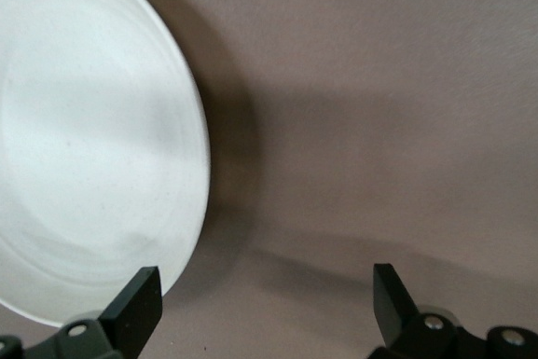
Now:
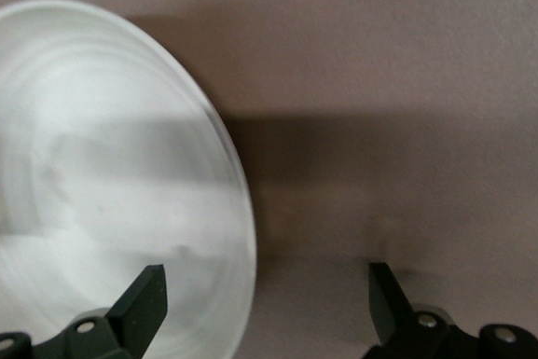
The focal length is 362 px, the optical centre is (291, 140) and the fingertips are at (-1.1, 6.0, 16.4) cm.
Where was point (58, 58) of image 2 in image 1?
out of view
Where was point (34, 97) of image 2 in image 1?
[15, 27]
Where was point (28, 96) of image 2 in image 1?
[8, 25]
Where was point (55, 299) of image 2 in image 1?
[11, 221]
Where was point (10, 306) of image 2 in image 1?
out of view
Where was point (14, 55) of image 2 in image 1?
out of view
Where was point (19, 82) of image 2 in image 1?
[1, 10]
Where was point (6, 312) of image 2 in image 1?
out of view
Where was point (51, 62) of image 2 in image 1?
out of view
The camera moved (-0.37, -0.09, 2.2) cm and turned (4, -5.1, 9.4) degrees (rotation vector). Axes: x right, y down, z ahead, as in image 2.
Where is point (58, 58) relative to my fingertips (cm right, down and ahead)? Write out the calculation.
Same point in image 1: out of view, so can't triangulate
Depth by eye ~ 17.3 cm
Right of the camera ~ -11.3 cm
Down from the camera ~ -4.0 cm
From the fingertips = (right, down, depth) - fingertips = (-11.3, -4.0, 17.3) - (-1.1, 6.0, 16.4) = (-10.2, -10.0, 0.9) cm
Is that point where the fingertips would close? no
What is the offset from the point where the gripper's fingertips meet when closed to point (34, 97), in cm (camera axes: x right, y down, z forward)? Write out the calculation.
Same point in image 1: (15, 27)
Lens distortion: small
Without the rotation = (15, 27) rotated by (-4, 5.1, -9.4) degrees = (55, 100)
Parallax in x = 55 - 34 = 21 px
Pixels from centre = 55 - 291 = -236 px
Depth = (focal length * move right - pixels from centre * move ahead) / parallax = (362 * (-0.37) - (-236) * 2.2) / 21 = (-133.94 - (-519.2)) / 21 = 385.26 / 21 = 18.3 cm
Right of the camera = (x - centre x) * depth / focal length = (34 - 291) * 18.3 / 362 = -13.0 cm
Down from the camera = (y - centre y) * depth / focal length = (97 - 140) * 18.3 / 362 = -2.2 cm
From the fingertips = (right, down, depth) - fingertips = (-13.0, -2.2, 18.3) - (-1.1, 6.0, 16.4) = (-11.9, -8.2, 1.9) cm
Is that point where the fingertips would close? no
